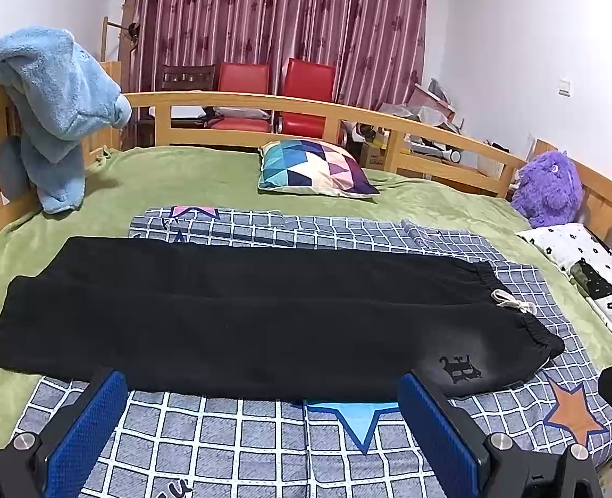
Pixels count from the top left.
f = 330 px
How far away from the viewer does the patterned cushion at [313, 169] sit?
Roughly 98.4 centimetres.
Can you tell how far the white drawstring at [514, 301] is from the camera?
I'd estimate 58.4 centimetres.
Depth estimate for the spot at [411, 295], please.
It's roughly 58.3 centimetres from the lens.
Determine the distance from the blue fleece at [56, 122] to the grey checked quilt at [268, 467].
Somewhere around 76.5 centimetres.
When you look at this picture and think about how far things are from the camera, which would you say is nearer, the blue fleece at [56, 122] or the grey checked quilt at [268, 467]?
The grey checked quilt is the nearer one.
